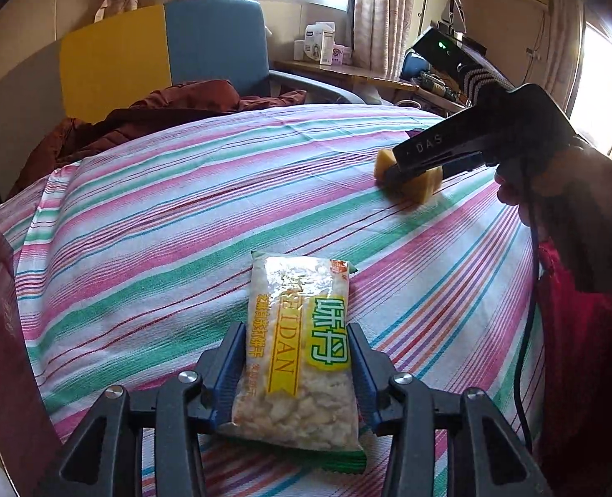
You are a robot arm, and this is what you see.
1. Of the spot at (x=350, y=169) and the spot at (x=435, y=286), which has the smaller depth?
The spot at (x=435, y=286).
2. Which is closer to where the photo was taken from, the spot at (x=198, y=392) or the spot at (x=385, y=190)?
The spot at (x=198, y=392).
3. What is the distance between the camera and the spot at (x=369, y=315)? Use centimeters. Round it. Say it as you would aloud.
Fourteen centimetres.
